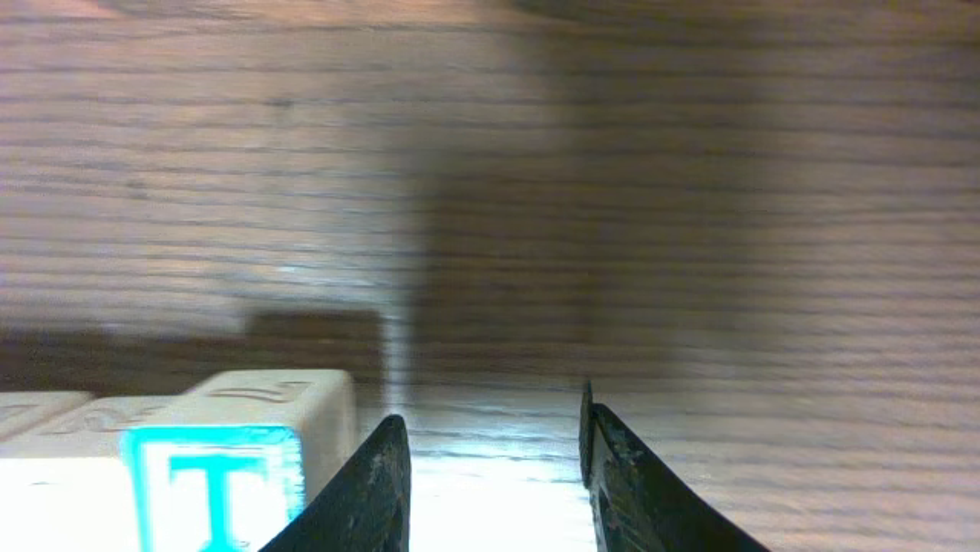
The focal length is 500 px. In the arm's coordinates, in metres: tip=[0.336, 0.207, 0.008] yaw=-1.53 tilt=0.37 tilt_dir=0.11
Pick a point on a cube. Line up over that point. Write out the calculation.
Cube: pixel (28, 408)
Spot straight below the gripper: (487, 423)
Gap right in the picture ≈ -0.098 m
Gap up in the picture ≈ 0.005 m
Picture right, in the arm's axes = (cos(yaw), sin(yaw)) = (cos(-1.53), sin(-1.53)) = (0.041, -0.999)
Picture up, in the arm's axes = (-sin(yaw), cos(yaw)) = (0.999, 0.041)
Move = gap right · picture right + gap up · picture up = -0.098 · (0.041, -0.999) + 0.005 · (0.999, 0.041) = (0.001, 0.098) m
New position = tip + move = (0.336, 0.207) + (0.001, 0.098) = (0.337, 0.305) m
Distance to move = √(0.001² + 0.098²) = 0.098 m
Lined up already (within 0.02 m)? 0.098 ≥ 0.02, so no
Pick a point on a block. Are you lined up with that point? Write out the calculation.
Block: pixel (239, 451)
Spot straight below the gripper: (487, 423)
Gap right in the picture ≈ -0.040 m
Gap up in the picture ≈ 0.006 m, after correcting for the viewing angle (in raw pixels, the point is below the landing spot)
Picture right, in the arm's axes = (cos(yaw), sin(yaw)) = (cos(-1.53), sin(-1.53)) = (0.041, -0.999)
Picture up, in the arm's axes = (-sin(yaw), cos(yaw)) = (0.999, 0.041)
Move = gap right · picture right + gap up · picture up = -0.040 · (0.041, -0.999) + 0.006 · (0.999, 0.041) = (0.004, 0.040) m
New position = tip + move = (0.336, 0.207) + (0.004, 0.040) = (0.340, 0.247) m
Distance to move = √(0.004² + 0.040²) = 0.040 m
Lined up (within 0.02 m)? 0.040 ≥ 0.02, so no
